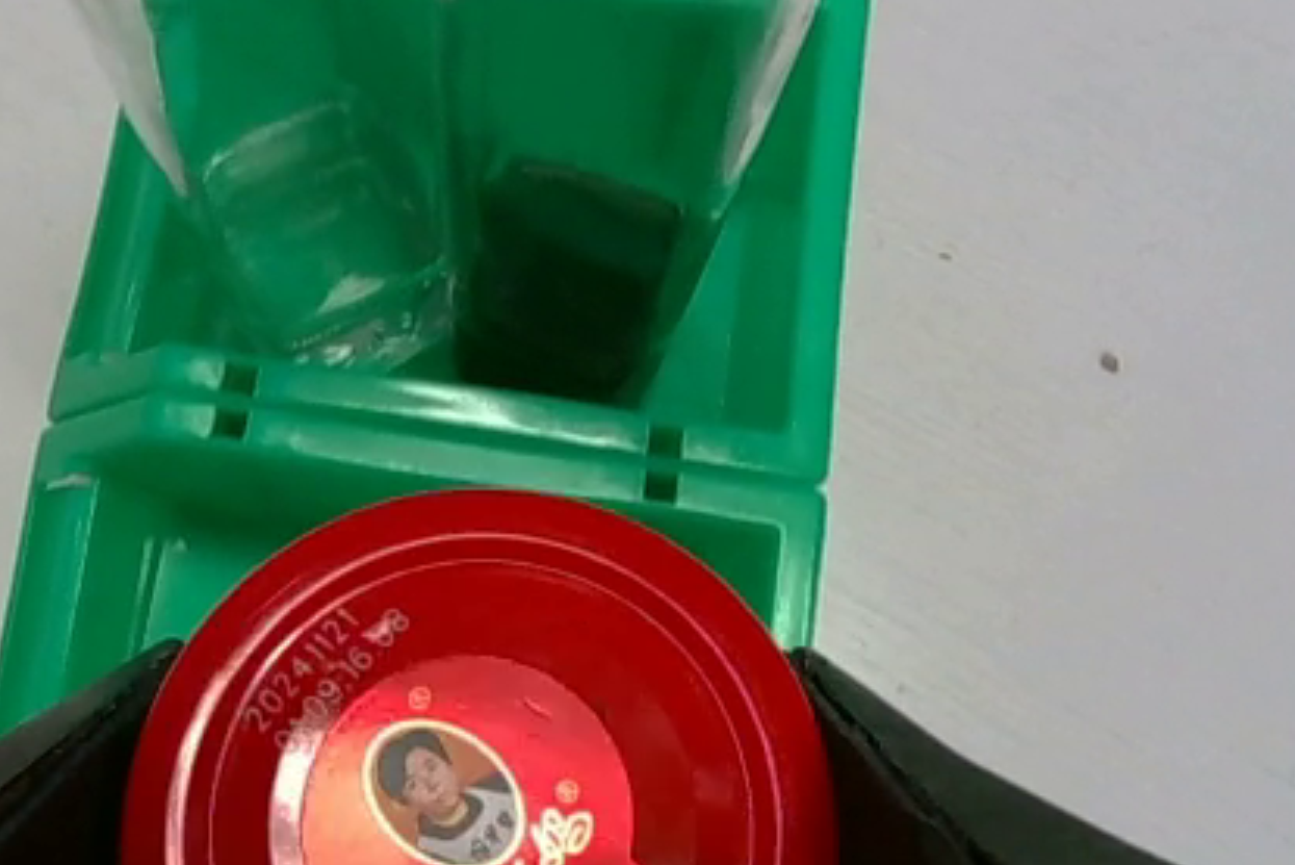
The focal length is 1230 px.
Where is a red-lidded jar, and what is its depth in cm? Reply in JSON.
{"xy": [482, 841], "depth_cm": 10.5}
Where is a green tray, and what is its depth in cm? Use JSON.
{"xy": [737, 398], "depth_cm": 29.8}
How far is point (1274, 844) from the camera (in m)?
0.326
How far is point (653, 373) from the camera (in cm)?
31.0
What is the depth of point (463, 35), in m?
0.182
